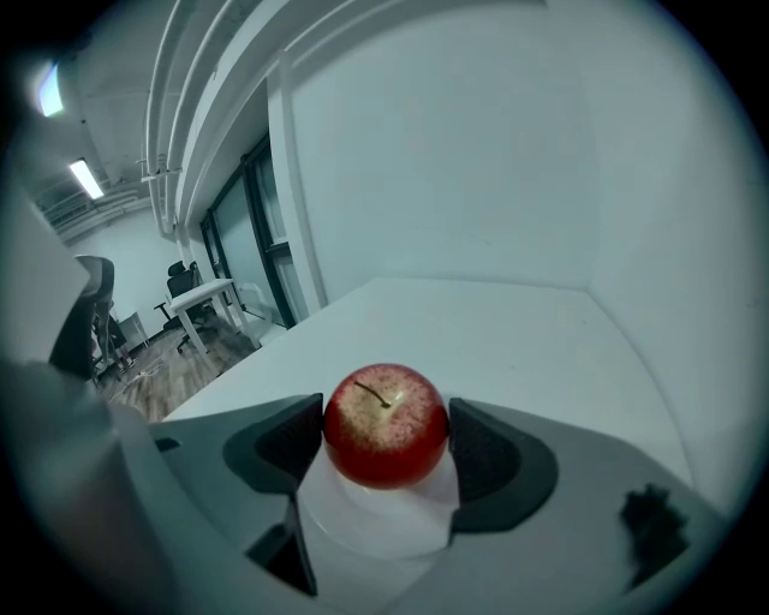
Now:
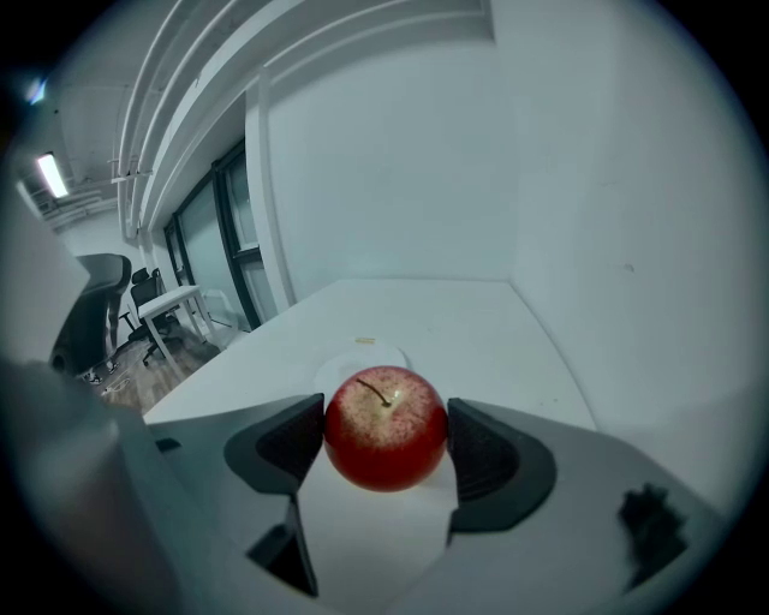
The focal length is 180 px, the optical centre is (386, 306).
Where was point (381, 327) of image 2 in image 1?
[437, 358]
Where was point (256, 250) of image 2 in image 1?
[287, 245]
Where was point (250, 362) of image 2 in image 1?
[259, 393]
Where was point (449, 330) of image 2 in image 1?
[535, 370]
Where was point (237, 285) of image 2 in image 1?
[270, 279]
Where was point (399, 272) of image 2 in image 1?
[449, 272]
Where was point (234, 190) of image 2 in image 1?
[265, 183]
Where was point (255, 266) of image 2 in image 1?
[287, 260]
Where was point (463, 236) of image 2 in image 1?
[533, 230]
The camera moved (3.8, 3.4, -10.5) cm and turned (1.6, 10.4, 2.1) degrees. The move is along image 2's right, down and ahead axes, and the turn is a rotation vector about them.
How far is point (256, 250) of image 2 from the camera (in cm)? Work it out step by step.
Same point in image 1: (287, 245)
Lens distortion: too large to triangulate
Estimated depth ~ 112.0 cm
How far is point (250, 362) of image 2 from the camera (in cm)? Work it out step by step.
Same point in image 1: (259, 393)
Lens distortion: too large to triangulate
Estimated depth ~ 27.8 cm
